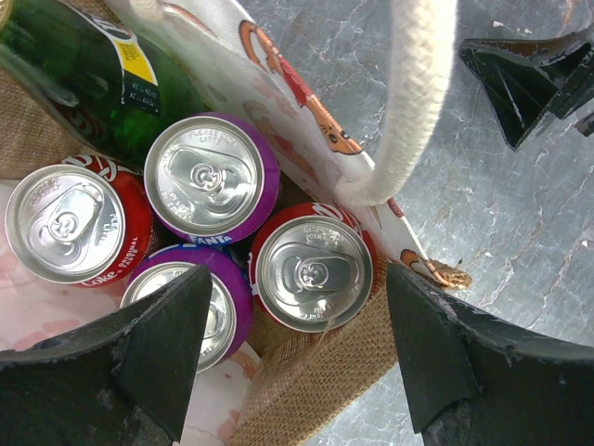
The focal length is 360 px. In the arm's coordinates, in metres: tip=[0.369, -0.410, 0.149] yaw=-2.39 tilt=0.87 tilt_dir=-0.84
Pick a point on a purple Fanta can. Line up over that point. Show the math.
Purple Fanta can: pixel (229, 320)
Spot straight below the gripper: (296, 263)
Error right in the picture ≈ -0.031 m
Error up in the picture ≈ -0.026 m
Picture right, in the arm's axes = (cos(yaw), sin(yaw)) = (cos(-2.39), sin(-2.39)) = (-0.731, -0.683)
Picture up, in the arm's axes = (-sin(yaw), cos(yaw)) = (0.683, -0.731)
Move = error right × picture right + error up × picture up = -0.031 × (-0.731, -0.683) + (-0.026) × (0.683, -0.731) = (0.005, 0.040) m
Goal = tip + move = (0.369, -0.410) + (0.005, 0.040) = (0.374, -0.370) m
Distance to move = √(0.005² + 0.040²) = 0.040 m
Lined up already (within 0.02 m)? 0.040 ≥ 0.02, so no
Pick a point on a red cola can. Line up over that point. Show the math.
Red cola can: pixel (81, 222)
Spot straight below the gripper: (296, 263)
Error right in the picture ≈ -0.096 m
Error up in the picture ≈ 0.020 m
Picture right, in the arm's axes = (cos(yaw), sin(yaw)) = (cos(-2.39), sin(-2.39)) = (-0.731, -0.683)
Picture up, in the arm's axes = (-sin(yaw), cos(yaw)) = (0.683, -0.731)
Move = error right × picture right + error up × picture up = -0.096 × (-0.731, -0.683) + 0.020 × (0.683, -0.731) = (0.084, 0.051) m
Goal = tip + move = (0.369, -0.410) + (0.084, 0.051) = (0.453, -0.359) m
Distance to move = √(0.084² + 0.051²) = 0.098 m
Lined up already (within 0.02 m)? 0.098 ≥ 0.02, so no
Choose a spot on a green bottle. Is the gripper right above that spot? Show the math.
Green bottle: pixel (99, 78)
Spot straight below the gripper: (296, 263)
Error right in the picture ≈ -0.078 m
Error up in the picture ≈ 0.077 m
Picture right, in the arm's axes = (cos(yaw), sin(yaw)) = (cos(-2.39), sin(-2.39)) = (-0.731, -0.683)
Picture up, in the arm's axes = (-sin(yaw), cos(yaw)) = (0.683, -0.731)
Move = error right × picture right + error up × picture up = -0.078 × (-0.731, -0.683) + 0.077 × (0.683, -0.731) = (0.110, -0.003) m
Goal = tip + move = (0.369, -0.410) + (0.110, -0.003) = (0.479, -0.413) m
Distance to move = √(0.110² + (-0.003)²) = 0.110 m
Lined up (within 0.02 m)? 0.110 ≥ 0.02, so no
